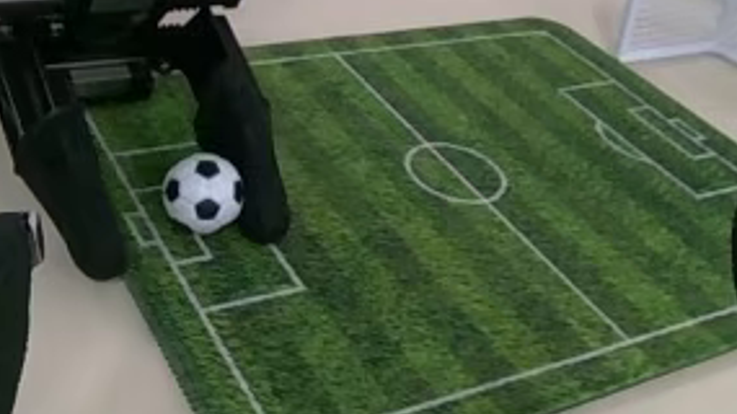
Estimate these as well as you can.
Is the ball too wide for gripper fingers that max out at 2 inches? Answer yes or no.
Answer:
no
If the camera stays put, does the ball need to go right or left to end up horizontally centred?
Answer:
right
